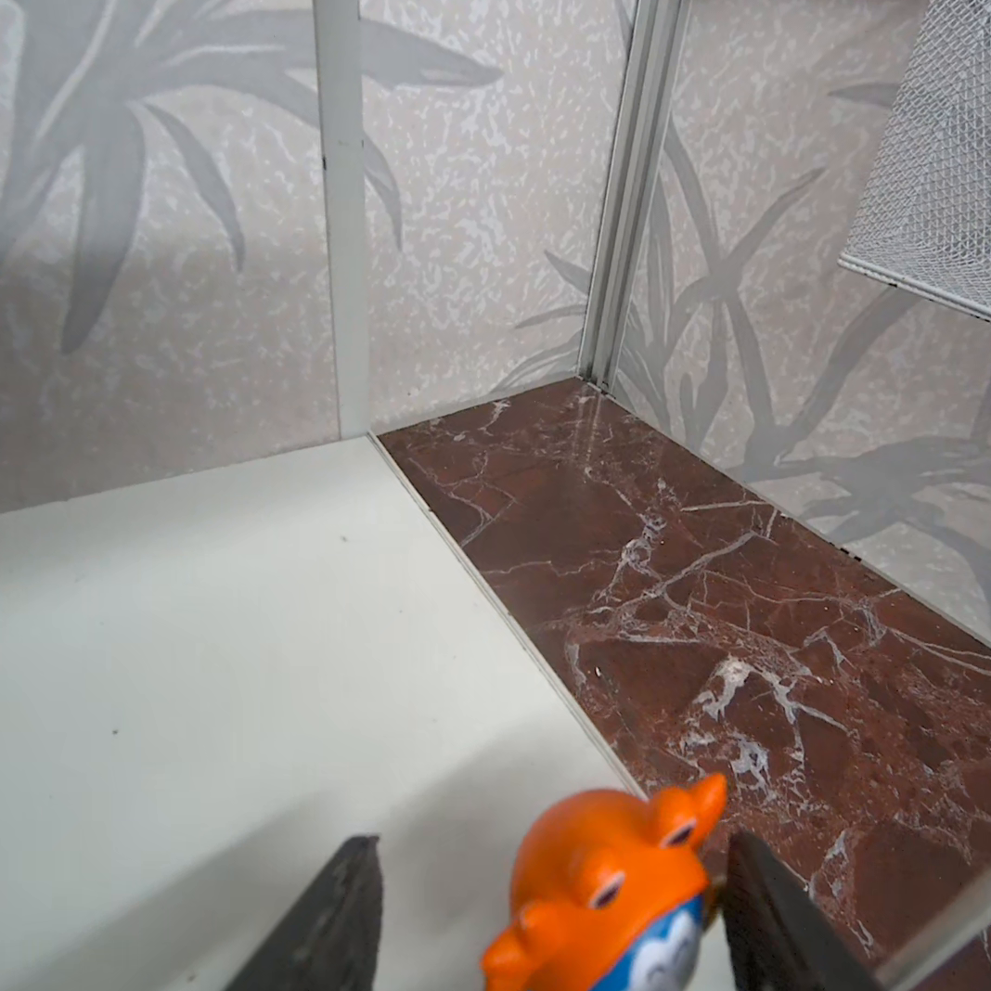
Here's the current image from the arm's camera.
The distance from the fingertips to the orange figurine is 19 mm.
